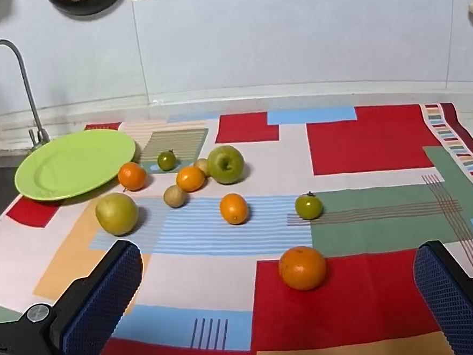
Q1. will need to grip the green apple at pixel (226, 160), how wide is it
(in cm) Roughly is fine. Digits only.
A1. 5

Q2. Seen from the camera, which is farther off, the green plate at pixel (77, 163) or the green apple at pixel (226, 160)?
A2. green plate

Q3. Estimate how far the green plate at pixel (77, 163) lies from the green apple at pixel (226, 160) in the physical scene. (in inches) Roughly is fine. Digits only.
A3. 11

